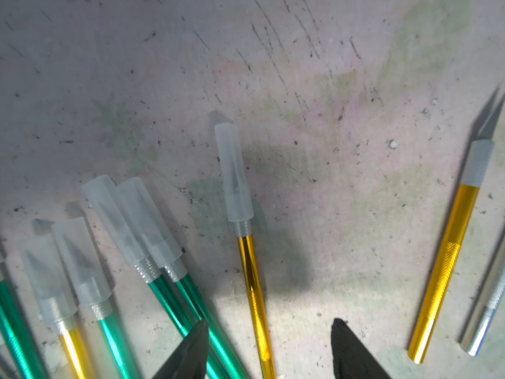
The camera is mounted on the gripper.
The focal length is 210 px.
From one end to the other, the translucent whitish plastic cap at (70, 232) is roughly 0.040 meters.
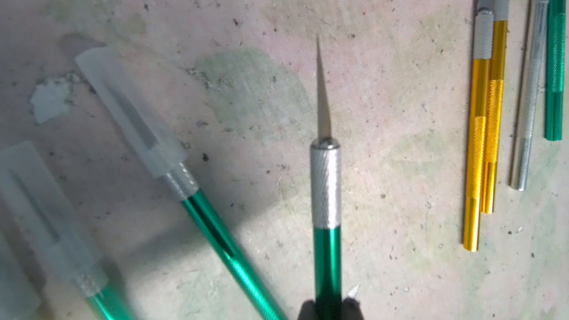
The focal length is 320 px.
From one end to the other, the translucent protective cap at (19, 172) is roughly 0.041 meters.
